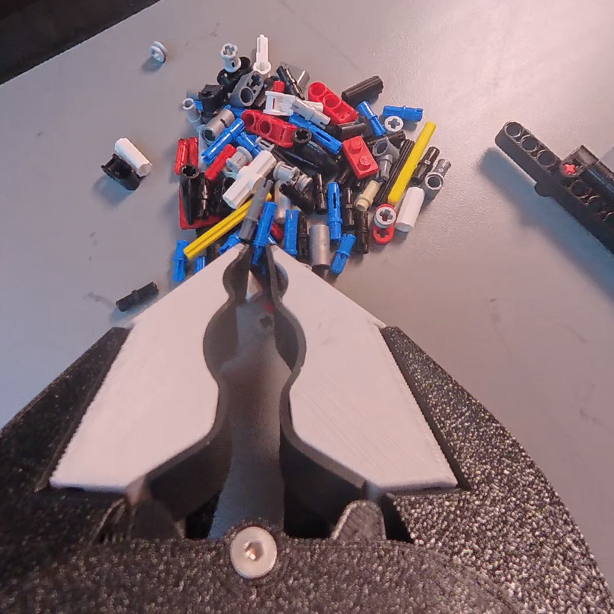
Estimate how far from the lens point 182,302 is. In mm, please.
102 mm
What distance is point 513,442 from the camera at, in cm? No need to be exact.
8 cm
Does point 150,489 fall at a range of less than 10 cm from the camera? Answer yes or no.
yes
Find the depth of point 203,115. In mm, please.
159 mm
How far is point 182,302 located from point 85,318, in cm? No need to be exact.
7 cm
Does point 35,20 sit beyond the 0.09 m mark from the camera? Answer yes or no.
yes
